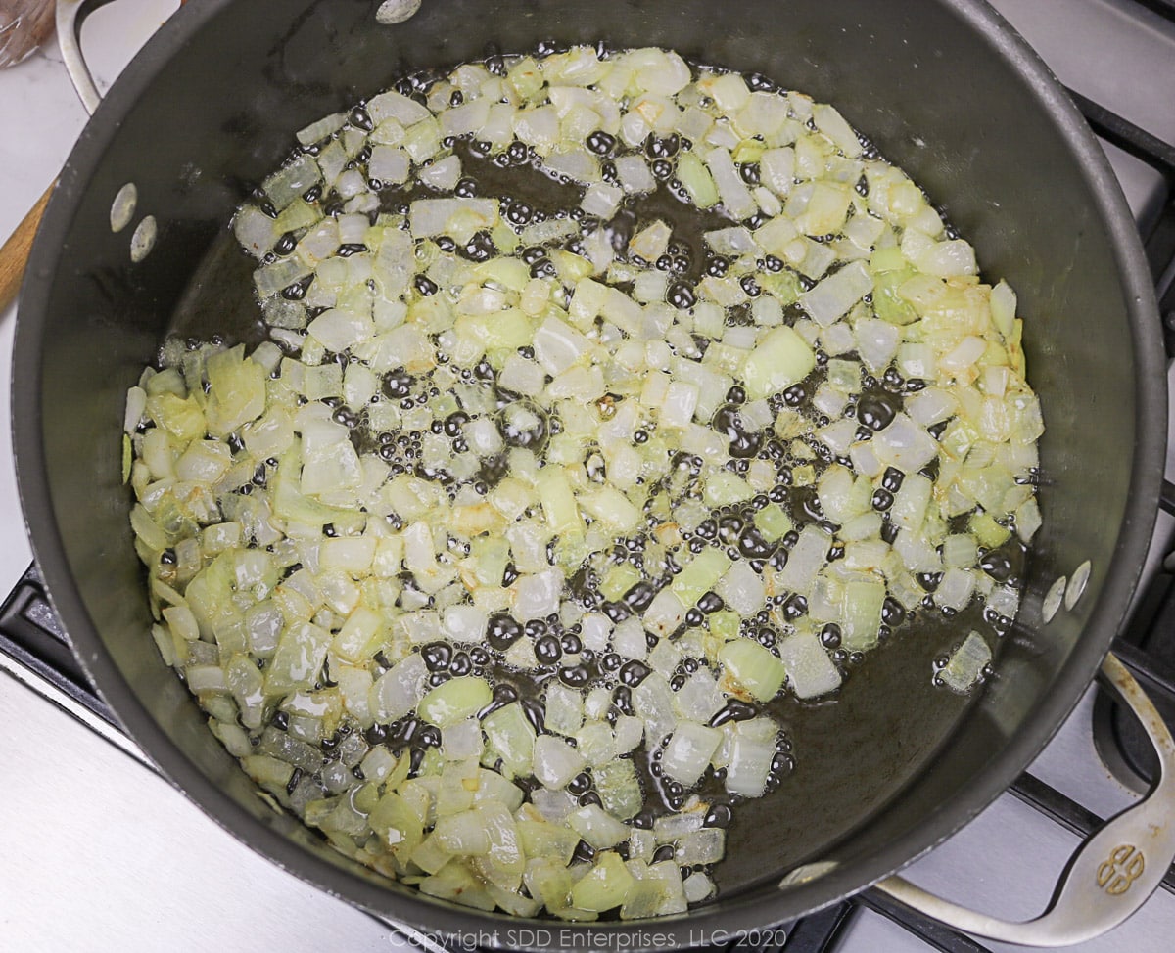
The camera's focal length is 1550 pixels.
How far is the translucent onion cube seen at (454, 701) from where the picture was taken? approximately 393 mm
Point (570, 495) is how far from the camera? approximately 403 mm
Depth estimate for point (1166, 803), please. approximately 347 mm
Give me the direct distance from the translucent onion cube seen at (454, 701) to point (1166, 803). approximately 170 mm
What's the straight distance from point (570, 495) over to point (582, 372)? approximately 34 mm
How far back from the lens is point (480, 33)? approximately 424 mm
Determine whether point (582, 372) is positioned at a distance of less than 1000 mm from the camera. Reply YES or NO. YES
